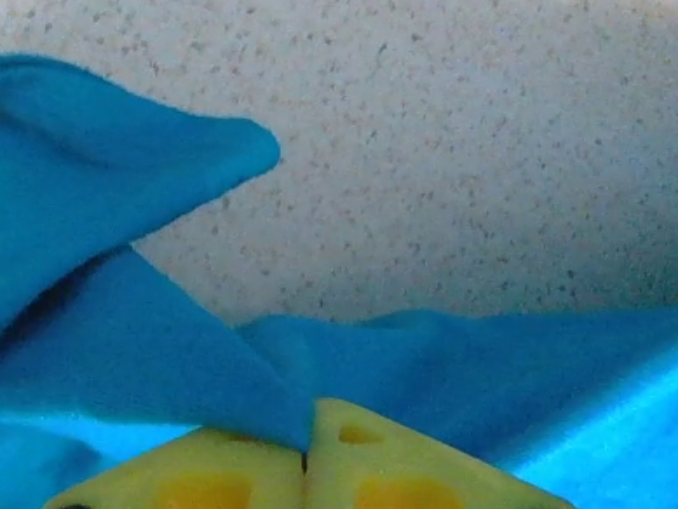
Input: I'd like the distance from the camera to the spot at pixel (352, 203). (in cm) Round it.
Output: 29 cm or so.
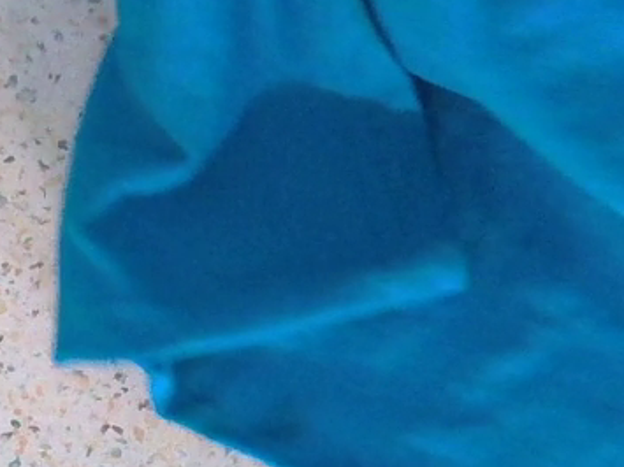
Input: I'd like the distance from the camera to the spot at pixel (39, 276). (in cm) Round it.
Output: 17 cm or so.
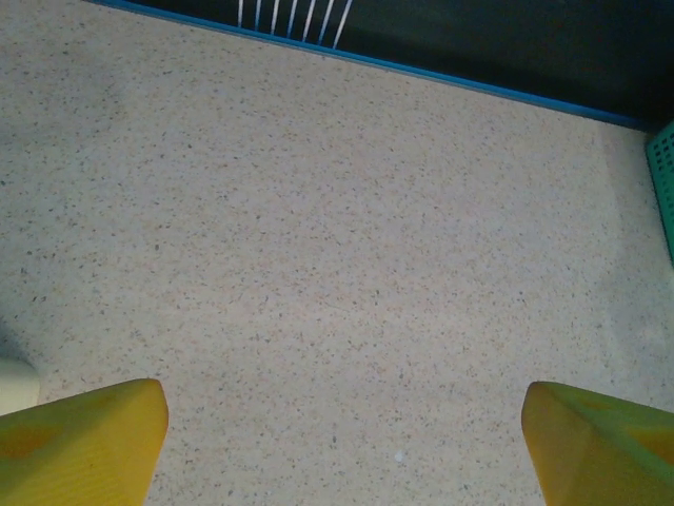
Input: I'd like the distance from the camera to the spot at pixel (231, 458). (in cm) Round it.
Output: 34 cm or so.
